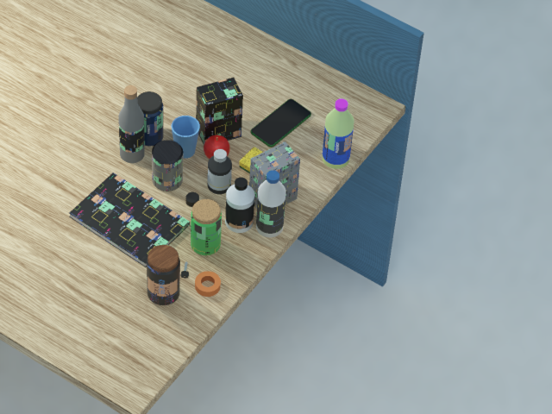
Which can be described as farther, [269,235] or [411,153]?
[411,153]

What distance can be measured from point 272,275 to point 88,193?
0.95 m

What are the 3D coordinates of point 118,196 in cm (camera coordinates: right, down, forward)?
(-37.3, -2.6, 451.5)

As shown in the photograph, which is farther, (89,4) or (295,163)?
(89,4)

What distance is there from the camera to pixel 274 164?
442.0 centimetres

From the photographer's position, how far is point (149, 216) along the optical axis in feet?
14.71

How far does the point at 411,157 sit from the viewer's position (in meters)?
5.64

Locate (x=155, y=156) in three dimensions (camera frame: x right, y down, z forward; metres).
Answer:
(-0.282, -0.118, 4.471)

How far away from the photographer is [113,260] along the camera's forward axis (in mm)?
4416

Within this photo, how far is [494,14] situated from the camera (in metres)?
6.02

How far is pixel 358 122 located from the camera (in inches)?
185.49

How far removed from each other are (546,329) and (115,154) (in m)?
1.40

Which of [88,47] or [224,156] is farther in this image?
[88,47]

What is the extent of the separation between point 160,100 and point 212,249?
39.8 cm

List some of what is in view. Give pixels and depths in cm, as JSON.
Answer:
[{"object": "jar", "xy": [152, 116], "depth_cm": 454.3}, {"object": "box", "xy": [219, 109], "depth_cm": 455.2}]

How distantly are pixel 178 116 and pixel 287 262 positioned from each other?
32.63 inches

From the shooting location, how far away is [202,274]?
14.361ft

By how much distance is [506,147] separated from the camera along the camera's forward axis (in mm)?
5681
